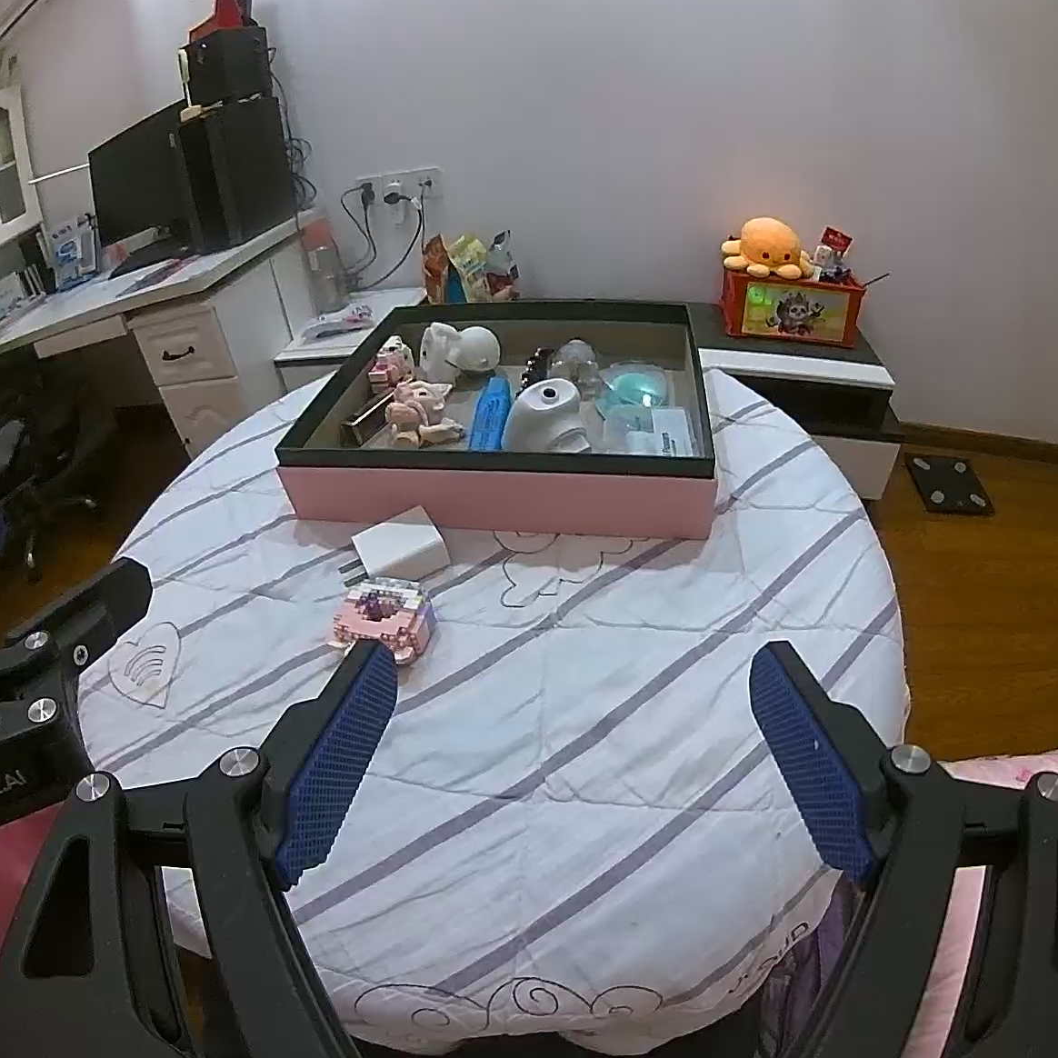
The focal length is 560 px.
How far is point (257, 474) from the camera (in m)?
0.40
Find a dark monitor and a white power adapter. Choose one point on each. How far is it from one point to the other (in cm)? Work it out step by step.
Dark monitor: at (144, 186), depth: about 109.4 cm
White power adapter: at (401, 547), depth: about 31.5 cm
Difference across the image: about 151.1 cm
Depth difference = 109.4 - 31.5 = 77.9 cm
Total distance = sqrt(difference across the image^2 + depth difference^2) = sqrt(151.1^2 + 77.9^2) = 170.0 cm
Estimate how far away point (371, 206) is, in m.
1.30
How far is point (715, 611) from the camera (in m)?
0.29
